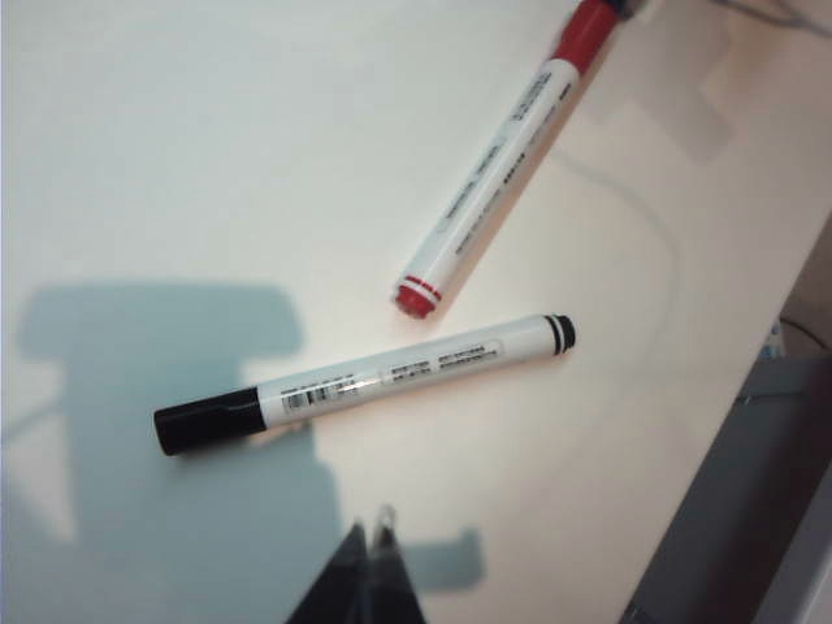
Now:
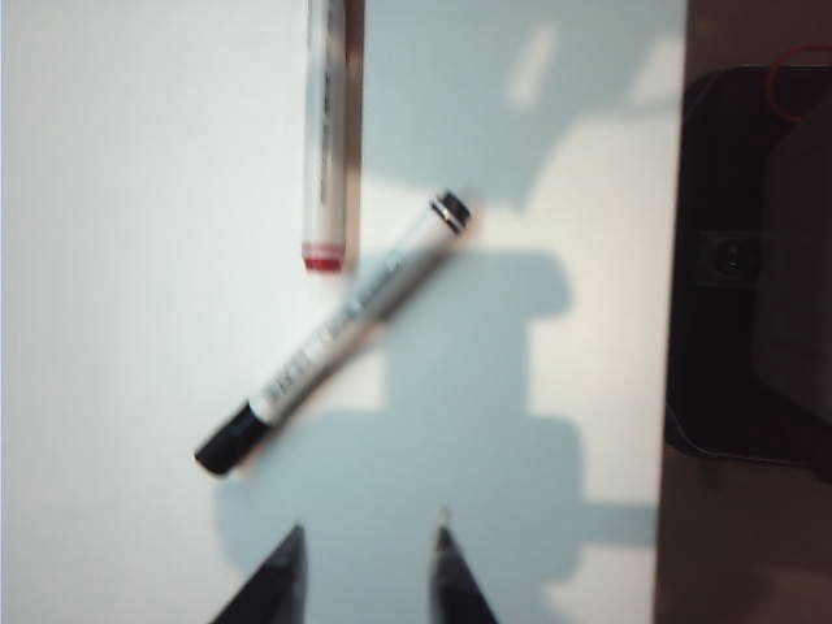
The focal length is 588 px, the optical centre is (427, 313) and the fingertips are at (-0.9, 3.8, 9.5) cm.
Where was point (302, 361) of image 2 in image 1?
[347, 383]
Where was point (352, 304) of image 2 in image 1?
[432, 360]
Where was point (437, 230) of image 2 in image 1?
[544, 340]
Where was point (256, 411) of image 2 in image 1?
[264, 404]
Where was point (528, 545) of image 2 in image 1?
out of view
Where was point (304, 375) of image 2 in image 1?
[343, 397]
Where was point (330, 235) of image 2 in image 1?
[444, 285]
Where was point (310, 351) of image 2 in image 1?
[361, 379]
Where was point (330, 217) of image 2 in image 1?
[454, 269]
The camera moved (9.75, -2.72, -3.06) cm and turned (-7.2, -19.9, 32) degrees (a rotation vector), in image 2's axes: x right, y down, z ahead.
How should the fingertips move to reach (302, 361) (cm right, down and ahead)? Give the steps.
Same point in image 1: (347, 383)
Lens distortion: small
Corrected for the turn = (347, 383) rotated by (7.2, 19.9, -32) degrees = (573, 288)
Parallax in x = 573 - 302 = 271 px
Pixels from centre = 573 - 427 = 146 px
Depth = (focal length × move right - pixels from centre × move ahead) / parallax = (588 × 9.75 - 146 × (-3.06)) / 271 = (5733 - (-446.76)) / 271 = 6179.76 / 271 = 22.8 cm
Right of the camera = (x - centre x) × depth / focal length = (302 - 427) × 22.8 / 588 = -4.8 cm
Down from the camera = (y - centre y) × depth / focal length = (361 - 313) × 22.8 / 588 = 1.9 cm
Offset = (right, down, depth) - fingertips = (-4.8, 1.9, 22.8) - (-0.9, 3.8, 9.5) = (-3.9, -1.9, 13.3) cm
If I closed now, would that point be between the fingertips? no
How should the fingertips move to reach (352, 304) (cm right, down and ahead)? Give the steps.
Same point in image 1: (432, 360)
Lens distortion: small
Corrected for the turn = (432, 360) rotated by (7.2, 19.9, -32) degrees = (640, 220)
Parallax in x = 640 - 352 = 288 px
Pixels from centre = 640 - 427 = 213 px
Depth = (focal length × move right - pixels from centre × move ahead) / parallax = (588 × 9.75 - 213 × (-3.06)) / 288 = (5733 - (-651.78)) / 288 = 6384.78 / 288 = 22.2 cm
Right of the camera = (x - centre x) × depth / focal length = (352 - 427) × 22.2 / 588 = -2.8 cm
Down from the camera = (y - centre y) × depth / focal length = (304 - 313) × 22.2 / 588 = -0.3 cm
Offset = (right, down, depth) - fingertips = (-2.8, -0.3, 22.2) - (-0.9, 3.8, 9.5) = (-1.9, -4.1, 12.7) cm
If I closed now, would that point be between the fingertips? no
